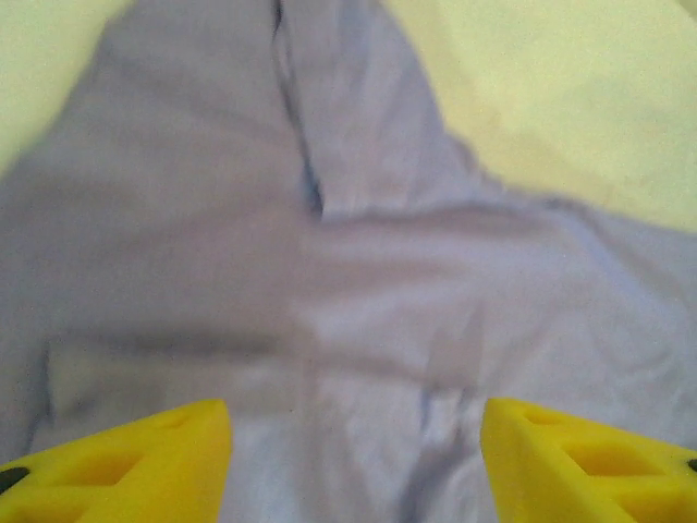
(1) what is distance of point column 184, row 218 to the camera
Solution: 16.4 cm
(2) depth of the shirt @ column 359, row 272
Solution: 20.2 cm
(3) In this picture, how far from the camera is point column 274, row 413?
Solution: 17.4 cm
